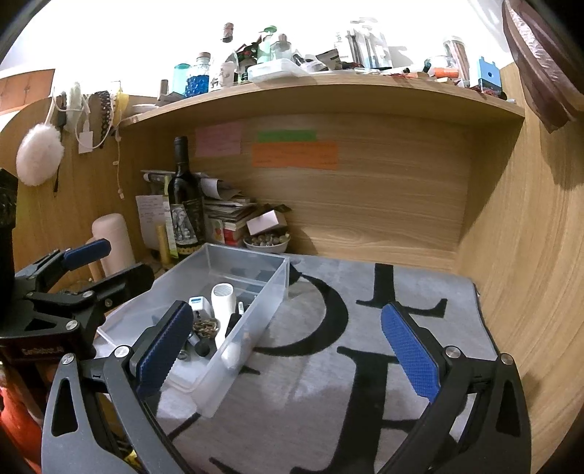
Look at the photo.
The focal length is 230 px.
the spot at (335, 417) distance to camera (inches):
7.0
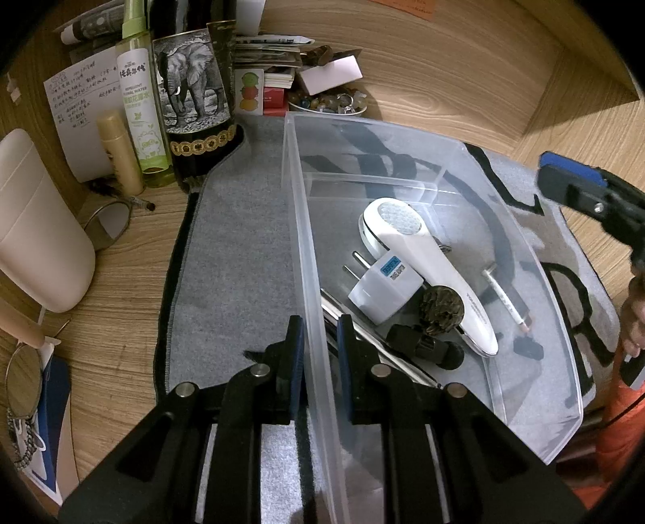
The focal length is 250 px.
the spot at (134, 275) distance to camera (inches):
6.5
